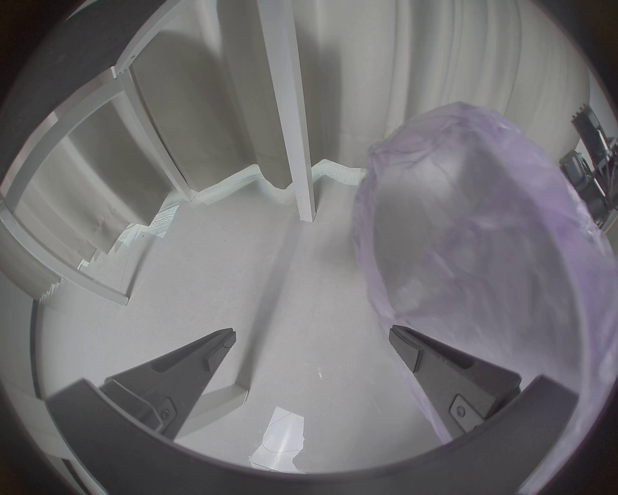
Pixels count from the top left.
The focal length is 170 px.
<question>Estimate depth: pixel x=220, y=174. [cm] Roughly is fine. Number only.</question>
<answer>39</answer>
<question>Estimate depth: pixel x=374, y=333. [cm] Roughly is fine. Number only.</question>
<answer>22</answer>
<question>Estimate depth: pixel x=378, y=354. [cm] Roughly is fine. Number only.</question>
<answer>20</answer>
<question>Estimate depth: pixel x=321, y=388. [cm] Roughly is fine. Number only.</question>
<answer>19</answer>
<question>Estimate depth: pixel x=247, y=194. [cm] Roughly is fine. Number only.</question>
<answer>39</answer>
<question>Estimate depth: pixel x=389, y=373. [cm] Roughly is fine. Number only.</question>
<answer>19</answer>
